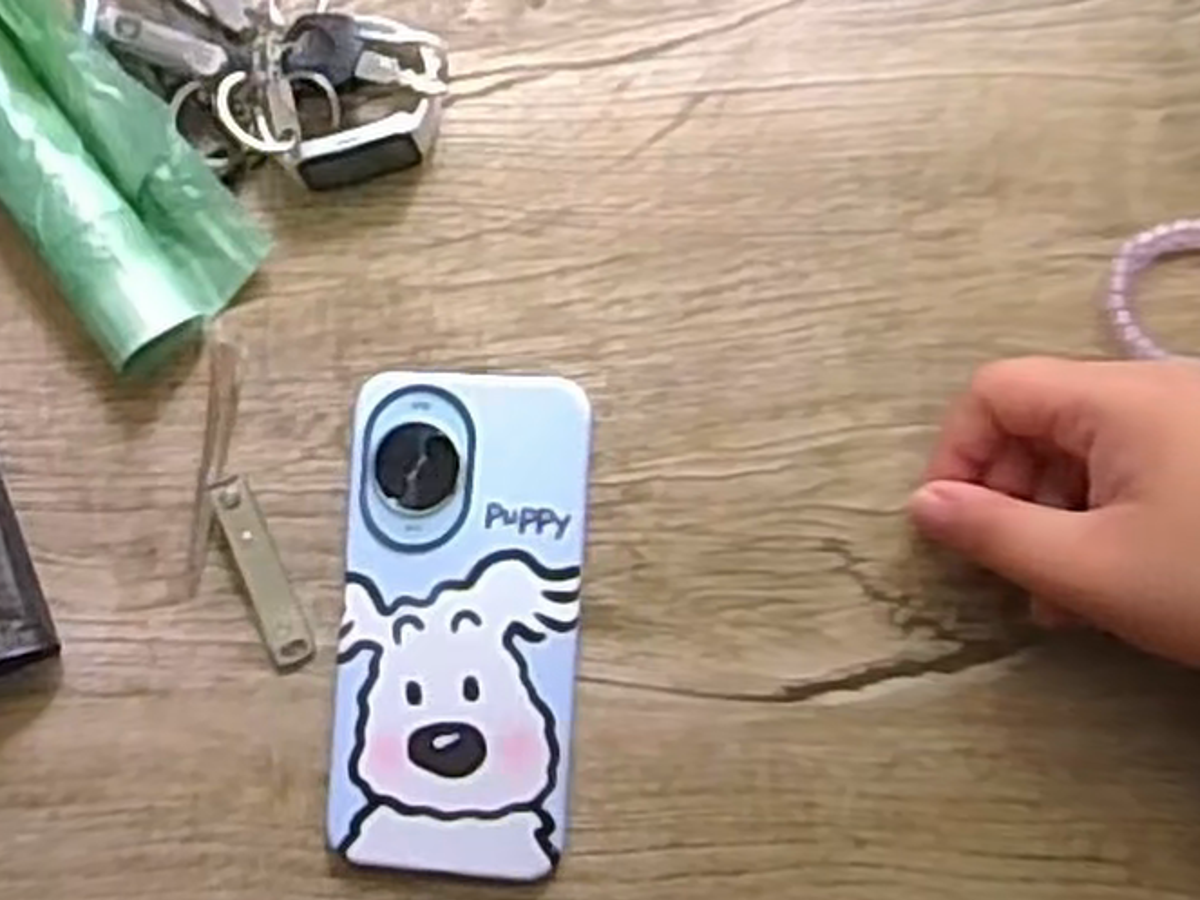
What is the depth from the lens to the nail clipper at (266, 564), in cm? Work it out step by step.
Edge pixels: (222, 482), (300, 666)
Real size parallel to the image plane ≈ 6.8 cm
Apparent size = √((300 - 222)² + (666 - 482)²) = 200 px
Focal length ≈ 1340 px
Depth = focal length × real size / apparent size = 1340 × 6.8 / 200 = 45.6 cm
